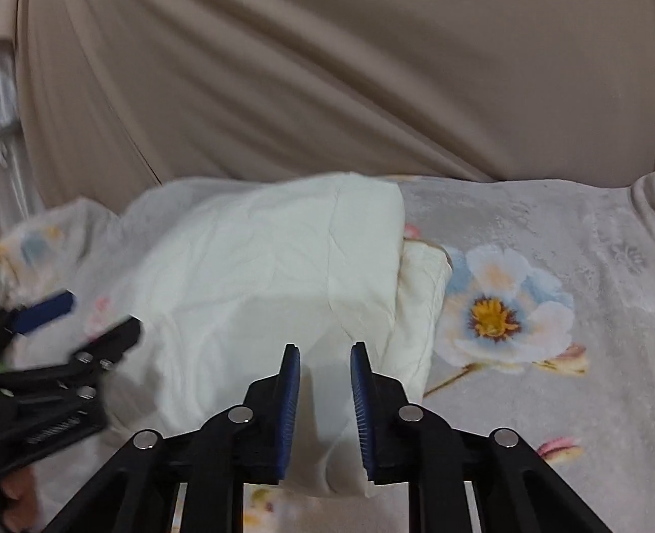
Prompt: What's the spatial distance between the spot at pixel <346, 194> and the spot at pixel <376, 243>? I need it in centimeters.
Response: 5.6

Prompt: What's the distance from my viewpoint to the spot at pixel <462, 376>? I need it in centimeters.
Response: 23.6

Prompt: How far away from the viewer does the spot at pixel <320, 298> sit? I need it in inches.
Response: 6.9

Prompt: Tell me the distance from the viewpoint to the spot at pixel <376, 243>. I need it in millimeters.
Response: 206

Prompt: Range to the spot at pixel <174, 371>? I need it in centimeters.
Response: 16.2

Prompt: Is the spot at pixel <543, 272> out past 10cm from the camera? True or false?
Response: true

